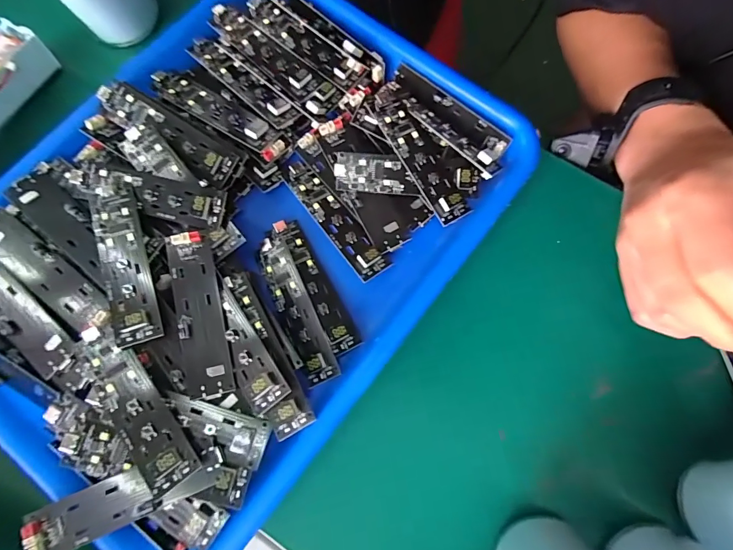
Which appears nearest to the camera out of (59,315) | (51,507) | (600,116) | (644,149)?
(51,507)

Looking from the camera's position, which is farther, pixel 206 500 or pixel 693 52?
pixel 693 52

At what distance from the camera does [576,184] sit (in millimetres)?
271

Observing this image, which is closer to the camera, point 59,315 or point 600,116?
point 59,315

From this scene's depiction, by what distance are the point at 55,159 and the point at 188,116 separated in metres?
0.083

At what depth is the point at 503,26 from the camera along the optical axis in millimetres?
519

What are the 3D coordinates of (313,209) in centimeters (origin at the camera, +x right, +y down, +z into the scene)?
(-3.4, -4.2, 24.9)

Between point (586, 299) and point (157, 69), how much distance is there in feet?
1.070

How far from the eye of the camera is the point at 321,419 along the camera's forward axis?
203mm

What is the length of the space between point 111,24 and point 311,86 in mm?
147

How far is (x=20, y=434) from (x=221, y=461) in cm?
10.9

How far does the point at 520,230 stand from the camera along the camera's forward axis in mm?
287

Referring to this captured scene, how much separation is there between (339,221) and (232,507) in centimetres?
16.6

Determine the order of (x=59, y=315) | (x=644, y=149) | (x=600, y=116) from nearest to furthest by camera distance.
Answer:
(x=59, y=315)
(x=644, y=149)
(x=600, y=116)

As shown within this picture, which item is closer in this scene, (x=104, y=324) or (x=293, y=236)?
(x=104, y=324)

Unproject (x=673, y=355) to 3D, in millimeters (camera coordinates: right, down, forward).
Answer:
(190, 50, 239)

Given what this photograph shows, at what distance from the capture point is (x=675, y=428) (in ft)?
0.759

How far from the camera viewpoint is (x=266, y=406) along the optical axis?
20.2 cm

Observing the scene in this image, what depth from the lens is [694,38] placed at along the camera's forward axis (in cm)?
25.7

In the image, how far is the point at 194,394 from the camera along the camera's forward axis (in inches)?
8.08

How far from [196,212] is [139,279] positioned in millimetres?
47

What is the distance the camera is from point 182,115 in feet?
0.804

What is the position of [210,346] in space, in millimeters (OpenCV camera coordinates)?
(-84, 38, 211)
